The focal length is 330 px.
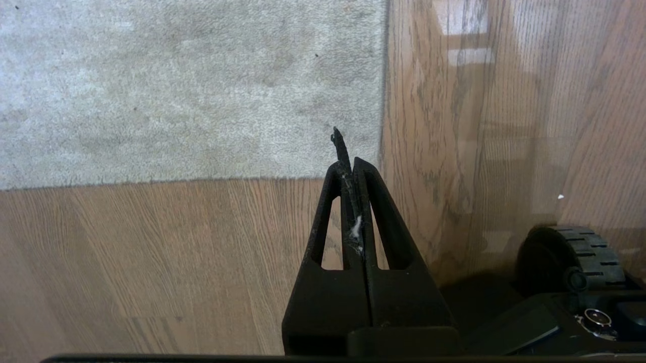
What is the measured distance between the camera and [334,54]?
1.348 ft

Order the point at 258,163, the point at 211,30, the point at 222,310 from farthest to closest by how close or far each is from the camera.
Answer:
the point at 222,310
the point at 258,163
the point at 211,30

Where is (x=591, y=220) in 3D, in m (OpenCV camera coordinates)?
(0.428, 0.057, 0.519)

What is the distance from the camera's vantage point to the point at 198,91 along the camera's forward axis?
17.16 inches

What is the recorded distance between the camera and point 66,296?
60.7 cm

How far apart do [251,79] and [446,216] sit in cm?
35.8

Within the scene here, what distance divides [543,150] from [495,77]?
136 mm

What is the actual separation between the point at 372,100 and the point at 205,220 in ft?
1.052

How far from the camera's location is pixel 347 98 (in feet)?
1.415

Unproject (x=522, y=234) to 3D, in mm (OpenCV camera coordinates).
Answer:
(324, 81, 531)

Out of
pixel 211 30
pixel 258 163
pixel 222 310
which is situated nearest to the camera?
pixel 211 30

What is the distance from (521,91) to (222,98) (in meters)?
0.403

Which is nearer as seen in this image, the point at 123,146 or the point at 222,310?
the point at 123,146

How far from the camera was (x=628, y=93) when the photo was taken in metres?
0.439

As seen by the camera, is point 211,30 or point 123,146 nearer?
point 211,30

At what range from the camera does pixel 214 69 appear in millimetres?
424

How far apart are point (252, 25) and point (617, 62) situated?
47.3cm

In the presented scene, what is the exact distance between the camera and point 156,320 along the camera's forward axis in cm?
62.2

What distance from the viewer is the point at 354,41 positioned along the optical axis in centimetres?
40.5

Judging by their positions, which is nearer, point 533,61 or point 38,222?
point 533,61

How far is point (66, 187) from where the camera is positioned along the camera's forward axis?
512mm

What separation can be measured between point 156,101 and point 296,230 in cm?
27.8

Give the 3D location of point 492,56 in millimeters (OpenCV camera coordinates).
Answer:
(219, -167, 423)
